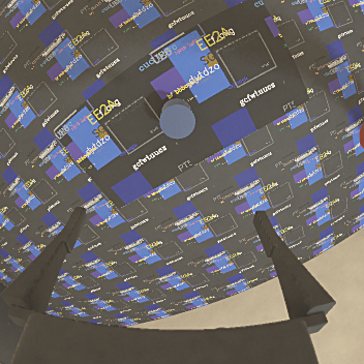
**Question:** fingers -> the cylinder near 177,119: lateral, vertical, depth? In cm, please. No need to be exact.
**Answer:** right: 1 centimetre, up: 1 centimetre, forward: 23 centimetres

